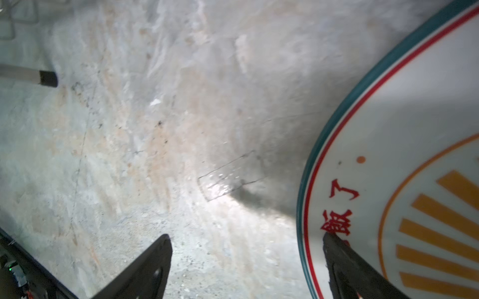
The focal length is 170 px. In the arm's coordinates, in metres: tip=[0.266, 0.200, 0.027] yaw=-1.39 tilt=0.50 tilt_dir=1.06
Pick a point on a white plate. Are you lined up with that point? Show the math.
White plate: at (390, 188)
Spot straight below the gripper: (257, 220)
Offset right in the picture: about 0.067 m
Offset up in the picture: about 0.034 m
Picture right, in the arm's axes = (cos(yaw), sin(yaw)) = (cos(-1.39), sin(-1.39)) = (0.180, -0.984)
Picture up, in the arm's axes = (-sin(yaw), cos(yaw)) = (0.984, 0.180)
Move = offset right * picture right + offset up * picture up = 0.067 * (0.180, -0.984) + 0.034 * (0.984, 0.180) = (0.046, -0.060) m
New position = tip + move = (0.266, 0.200) + (0.046, -0.060) = (0.312, 0.140) m
Distance to move = sqrt(0.046^2 + (-0.060)^2) = 0.076 m
Lined up (within 0.02 m)? 0.076 >= 0.02, so no
